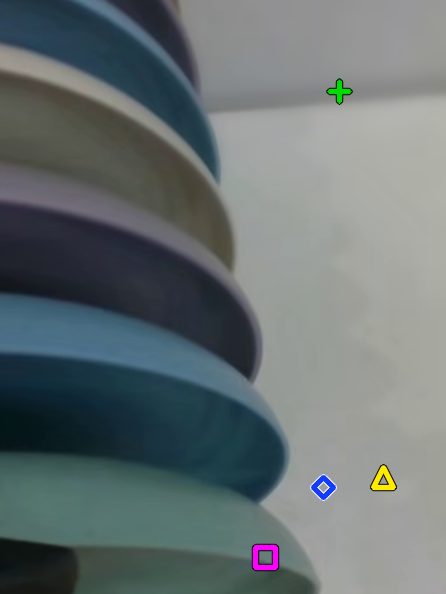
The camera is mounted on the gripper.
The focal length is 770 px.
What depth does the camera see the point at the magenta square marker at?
17.0 cm, roughly.
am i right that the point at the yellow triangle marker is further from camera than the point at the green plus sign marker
nope
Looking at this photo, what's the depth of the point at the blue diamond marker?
I'd say 34.5 cm.
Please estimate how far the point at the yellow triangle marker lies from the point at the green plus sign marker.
I get 21.9 cm.
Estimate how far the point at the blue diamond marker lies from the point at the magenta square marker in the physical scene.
approx 18.1 cm
